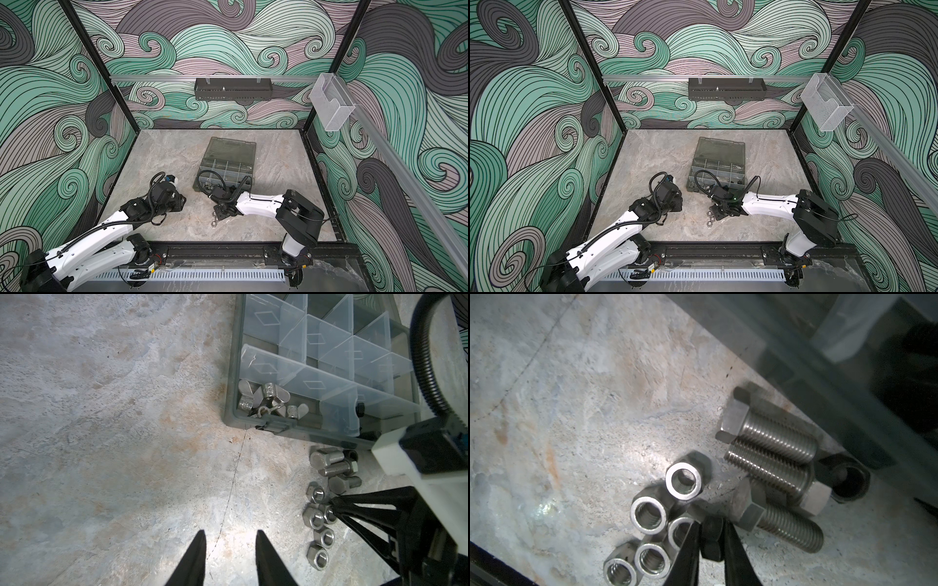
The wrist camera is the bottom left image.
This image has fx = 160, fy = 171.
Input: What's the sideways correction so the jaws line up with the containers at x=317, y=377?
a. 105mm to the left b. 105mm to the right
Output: b. 105mm to the right
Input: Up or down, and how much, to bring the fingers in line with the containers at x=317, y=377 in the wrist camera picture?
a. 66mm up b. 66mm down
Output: a. 66mm up
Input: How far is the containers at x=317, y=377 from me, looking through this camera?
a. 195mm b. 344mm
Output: a. 195mm
